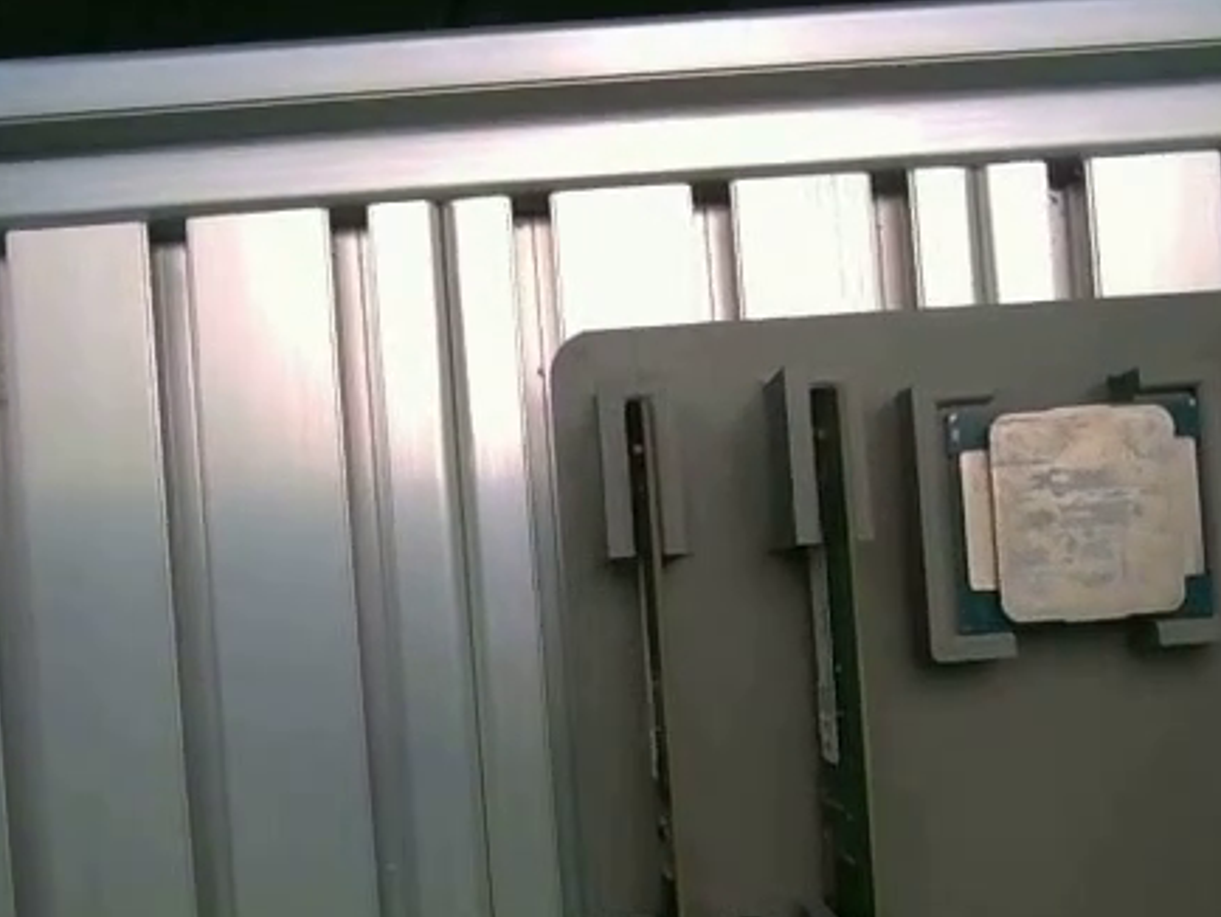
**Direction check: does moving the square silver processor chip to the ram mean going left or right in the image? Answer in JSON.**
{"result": "left"}

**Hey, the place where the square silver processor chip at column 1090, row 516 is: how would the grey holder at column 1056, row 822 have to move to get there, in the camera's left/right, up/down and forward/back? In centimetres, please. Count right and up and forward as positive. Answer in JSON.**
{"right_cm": 0.1, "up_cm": 6.5, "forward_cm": -1.3}

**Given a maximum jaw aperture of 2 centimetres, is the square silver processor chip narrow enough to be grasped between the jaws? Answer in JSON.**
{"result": false}

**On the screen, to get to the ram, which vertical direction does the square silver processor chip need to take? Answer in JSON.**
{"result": "down"}

